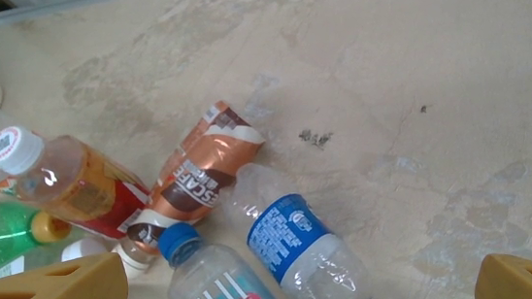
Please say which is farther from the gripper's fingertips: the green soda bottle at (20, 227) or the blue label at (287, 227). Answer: green soda bottle
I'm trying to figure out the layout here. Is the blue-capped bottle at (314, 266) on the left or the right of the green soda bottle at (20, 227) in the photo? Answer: right
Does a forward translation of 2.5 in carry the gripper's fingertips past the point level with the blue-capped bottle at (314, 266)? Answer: no
